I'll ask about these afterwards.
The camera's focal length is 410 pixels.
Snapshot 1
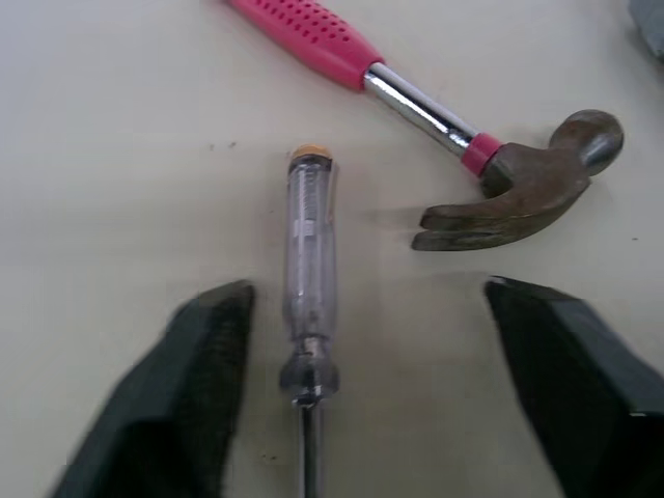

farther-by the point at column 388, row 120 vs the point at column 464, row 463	4.8 cm
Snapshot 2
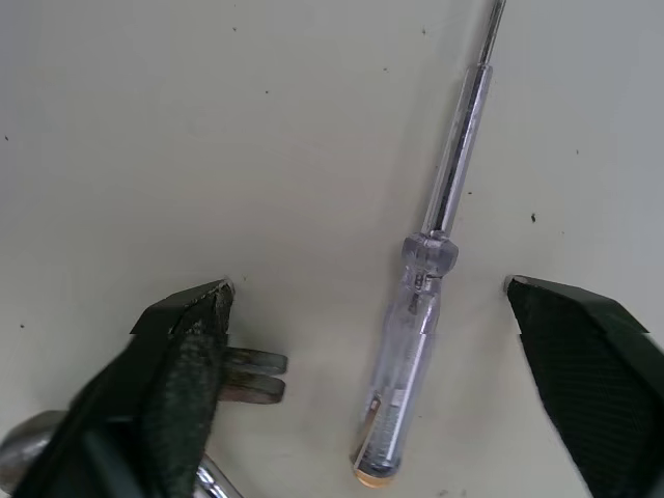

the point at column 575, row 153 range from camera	9.4 cm
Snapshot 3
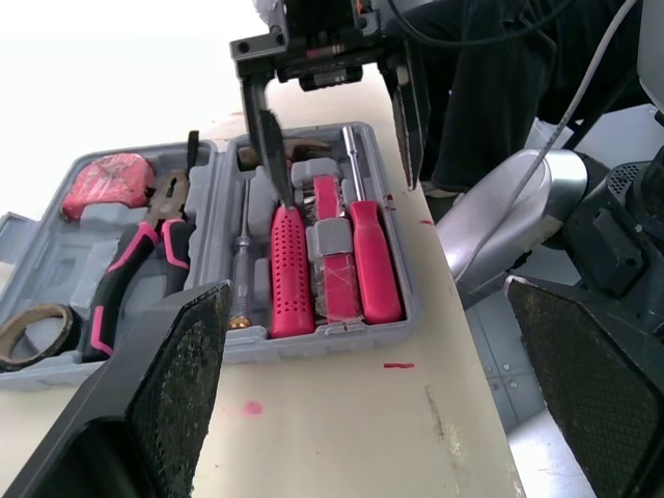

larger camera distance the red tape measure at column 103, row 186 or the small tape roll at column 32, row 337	The red tape measure
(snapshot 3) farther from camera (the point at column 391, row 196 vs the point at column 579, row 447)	The point at column 391, row 196
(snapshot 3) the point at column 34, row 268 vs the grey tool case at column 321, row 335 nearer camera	The grey tool case at column 321, row 335
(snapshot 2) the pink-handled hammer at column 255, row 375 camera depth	10.2 cm
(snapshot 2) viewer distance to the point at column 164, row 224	9.5 cm
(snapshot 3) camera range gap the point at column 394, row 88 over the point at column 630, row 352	15.6 cm
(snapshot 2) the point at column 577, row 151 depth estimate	9.4 cm
